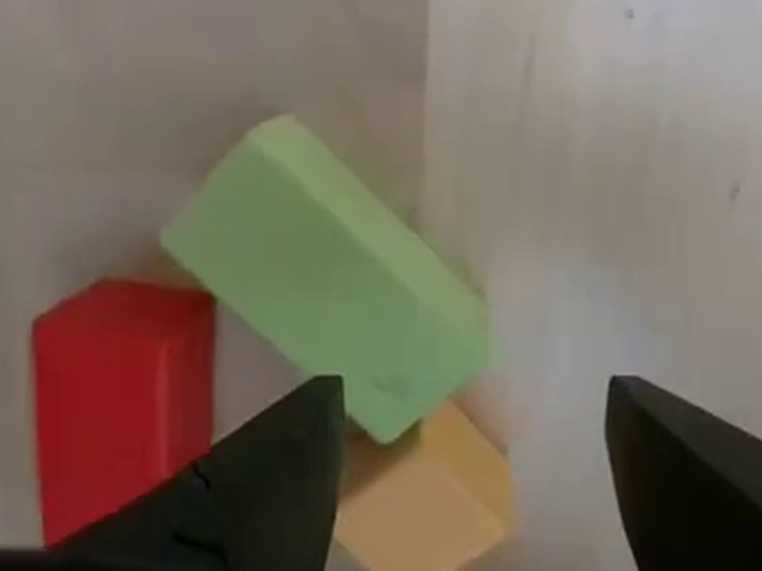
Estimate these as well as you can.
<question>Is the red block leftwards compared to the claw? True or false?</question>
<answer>true</answer>
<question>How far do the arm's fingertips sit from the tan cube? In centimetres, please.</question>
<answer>Close to 4.4 centimeters.</answer>
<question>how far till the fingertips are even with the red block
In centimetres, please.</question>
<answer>Close to 3.2 centimeters.</answer>
